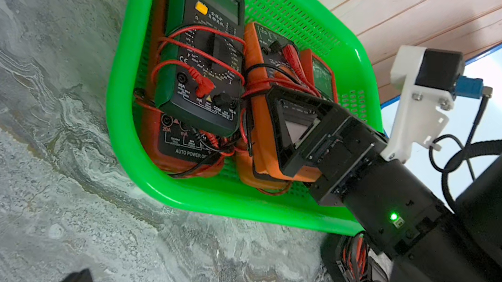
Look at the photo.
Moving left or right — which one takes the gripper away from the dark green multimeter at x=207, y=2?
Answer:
Right
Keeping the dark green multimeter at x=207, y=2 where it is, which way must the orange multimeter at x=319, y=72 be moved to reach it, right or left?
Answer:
Left
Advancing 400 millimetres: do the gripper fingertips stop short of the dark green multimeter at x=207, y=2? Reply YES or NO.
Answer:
NO
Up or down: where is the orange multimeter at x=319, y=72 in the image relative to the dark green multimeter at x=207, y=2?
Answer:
Down
